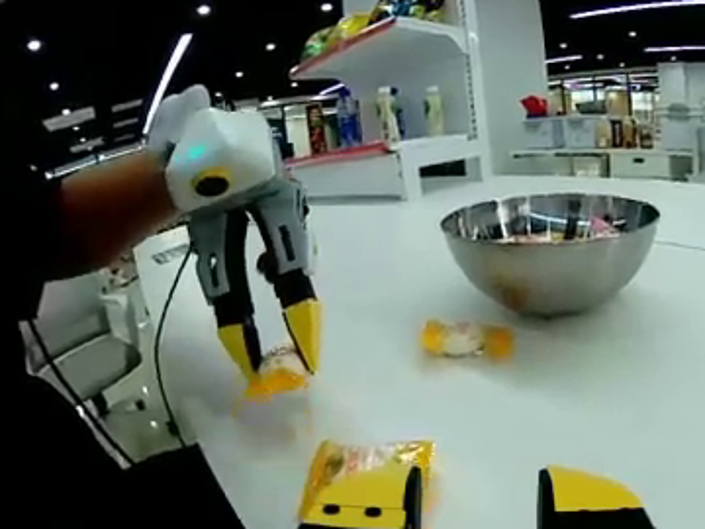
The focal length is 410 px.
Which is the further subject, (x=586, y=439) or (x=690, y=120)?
(x=690, y=120)

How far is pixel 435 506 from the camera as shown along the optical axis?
0.179 meters

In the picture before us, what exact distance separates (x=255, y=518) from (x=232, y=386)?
0.160 metres

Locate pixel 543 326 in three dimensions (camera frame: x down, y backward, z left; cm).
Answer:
(5.4, -32.4, -16.2)

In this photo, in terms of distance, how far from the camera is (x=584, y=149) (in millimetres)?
2314

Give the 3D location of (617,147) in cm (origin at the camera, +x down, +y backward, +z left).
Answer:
(-76.6, -213.4, -161.9)

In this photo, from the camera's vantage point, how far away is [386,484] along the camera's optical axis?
0.313 ft

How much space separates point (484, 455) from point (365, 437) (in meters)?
0.077

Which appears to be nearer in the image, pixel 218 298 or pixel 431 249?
pixel 218 298

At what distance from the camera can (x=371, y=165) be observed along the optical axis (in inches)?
48.26

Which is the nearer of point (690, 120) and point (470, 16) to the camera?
point (470, 16)

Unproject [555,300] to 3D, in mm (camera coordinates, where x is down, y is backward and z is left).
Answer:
(28, -289, -154)

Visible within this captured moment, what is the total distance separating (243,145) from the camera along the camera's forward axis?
0.802ft

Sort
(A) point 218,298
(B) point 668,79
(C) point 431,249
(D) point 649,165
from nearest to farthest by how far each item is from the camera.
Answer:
(A) point 218,298
(C) point 431,249
(D) point 649,165
(B) point 668,79

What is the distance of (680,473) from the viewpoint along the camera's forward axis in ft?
0.451

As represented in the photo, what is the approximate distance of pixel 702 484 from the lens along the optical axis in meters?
0.124

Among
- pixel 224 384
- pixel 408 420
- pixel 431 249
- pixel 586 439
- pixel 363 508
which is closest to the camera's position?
pixel 363 508

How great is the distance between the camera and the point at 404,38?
1136mm

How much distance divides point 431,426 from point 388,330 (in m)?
0.151

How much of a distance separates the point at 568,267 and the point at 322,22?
5.429 metres

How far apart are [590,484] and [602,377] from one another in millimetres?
196

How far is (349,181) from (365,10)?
82.0cm

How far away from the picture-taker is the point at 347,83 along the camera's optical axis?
1652mm
